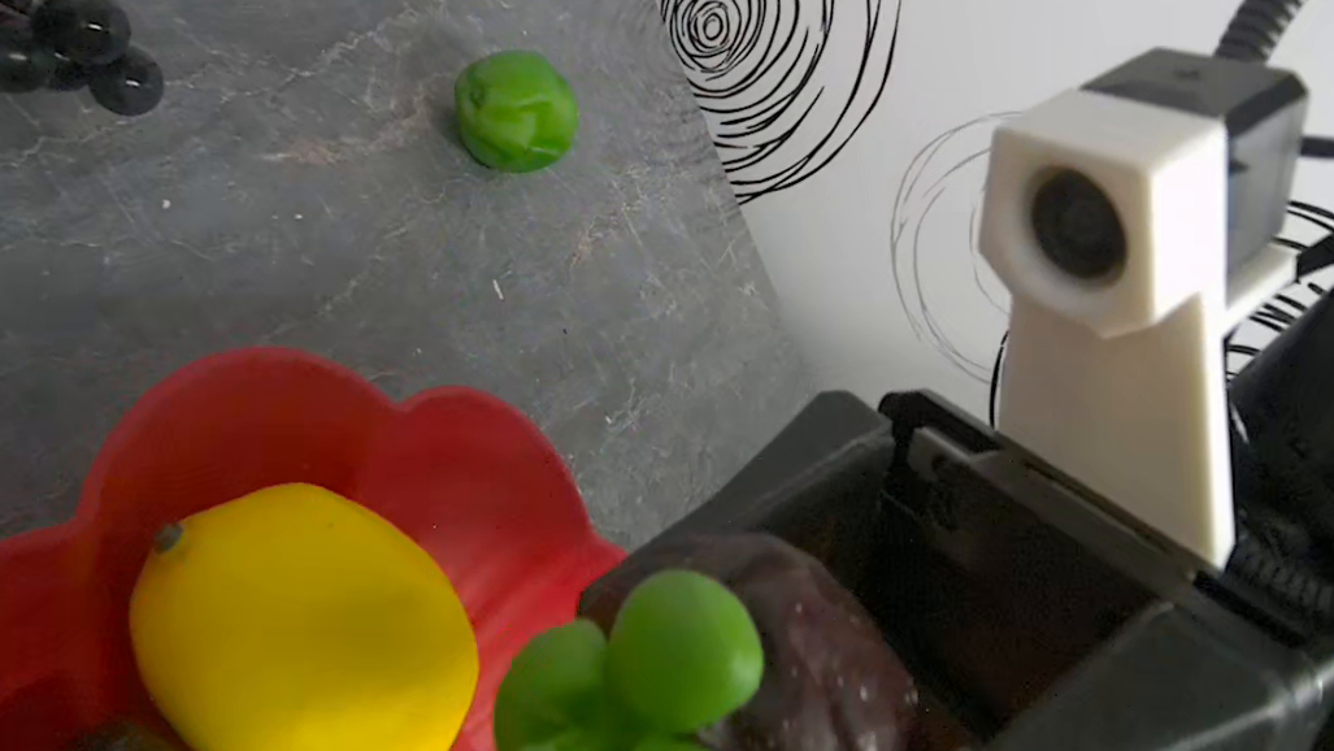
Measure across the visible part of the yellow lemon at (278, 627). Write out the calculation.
Real span: about 7.9 cm
Edge pixels: (157, 547), (451, 743)
Span in the image = sqrt((451 - 157)^2 + (743 - 547)^2) = 353 px
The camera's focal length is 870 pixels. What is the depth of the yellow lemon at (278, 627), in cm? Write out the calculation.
Depth = focal length * real span / span in the image = 870 * 7.9 / 353 = 19.5 cm
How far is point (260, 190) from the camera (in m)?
0.298
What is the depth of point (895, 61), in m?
0.709
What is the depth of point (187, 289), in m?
0.260
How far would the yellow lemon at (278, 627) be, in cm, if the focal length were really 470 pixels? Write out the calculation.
Depth = focal length * real span / span in the image = 470 * 7.9 / 353 = 10.5 cm
